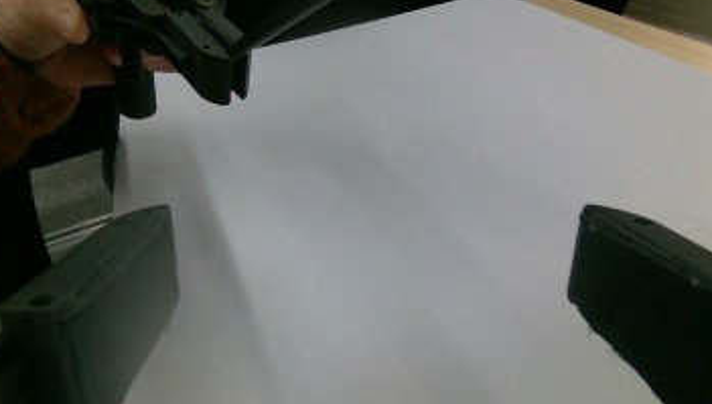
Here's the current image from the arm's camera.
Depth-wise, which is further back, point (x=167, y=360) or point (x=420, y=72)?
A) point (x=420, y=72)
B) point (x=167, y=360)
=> A
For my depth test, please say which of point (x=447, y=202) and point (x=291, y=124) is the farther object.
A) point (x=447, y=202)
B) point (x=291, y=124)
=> B
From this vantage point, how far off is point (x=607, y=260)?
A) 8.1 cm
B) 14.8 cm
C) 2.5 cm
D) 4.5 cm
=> A
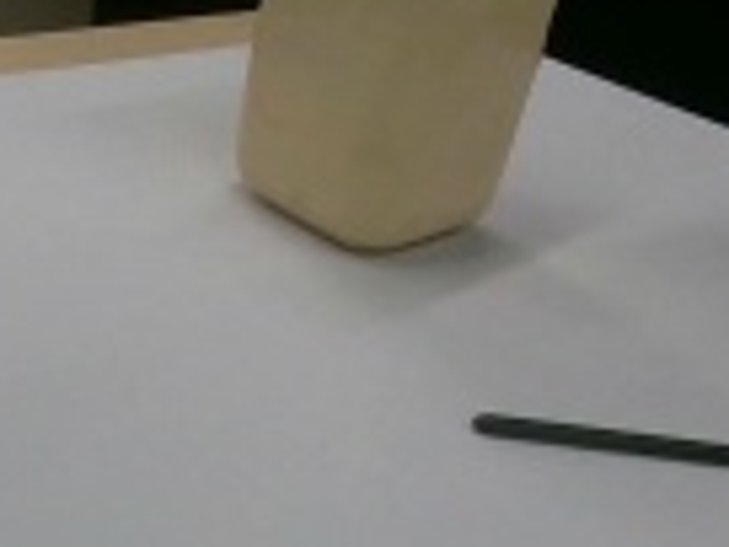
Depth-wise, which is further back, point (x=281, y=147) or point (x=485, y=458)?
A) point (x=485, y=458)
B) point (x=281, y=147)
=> B
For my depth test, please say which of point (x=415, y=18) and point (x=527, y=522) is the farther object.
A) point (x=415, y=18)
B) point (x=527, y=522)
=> A
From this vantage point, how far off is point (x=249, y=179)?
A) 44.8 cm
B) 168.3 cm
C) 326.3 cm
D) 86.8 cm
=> A
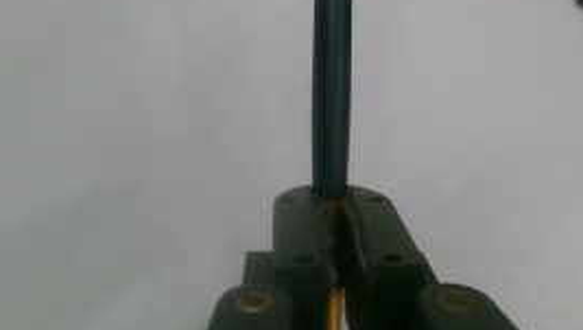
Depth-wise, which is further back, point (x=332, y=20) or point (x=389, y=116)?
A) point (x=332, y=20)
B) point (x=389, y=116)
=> B
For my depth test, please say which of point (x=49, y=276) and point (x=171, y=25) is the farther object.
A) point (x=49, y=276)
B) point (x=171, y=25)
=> B
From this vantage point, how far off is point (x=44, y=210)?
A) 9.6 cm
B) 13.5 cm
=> B
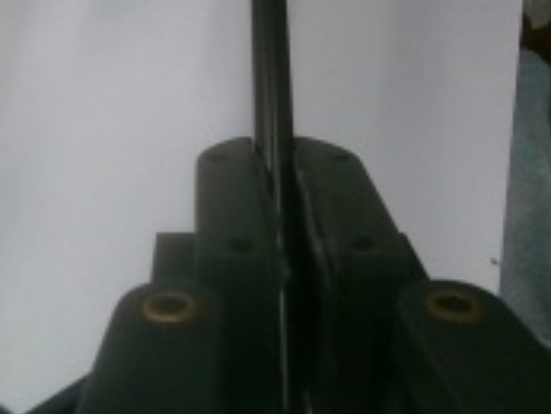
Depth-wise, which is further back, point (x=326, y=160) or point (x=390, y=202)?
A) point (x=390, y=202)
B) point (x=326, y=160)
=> A
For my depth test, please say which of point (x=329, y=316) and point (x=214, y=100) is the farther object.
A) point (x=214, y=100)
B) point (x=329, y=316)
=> A
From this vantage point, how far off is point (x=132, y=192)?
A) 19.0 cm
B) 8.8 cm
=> A
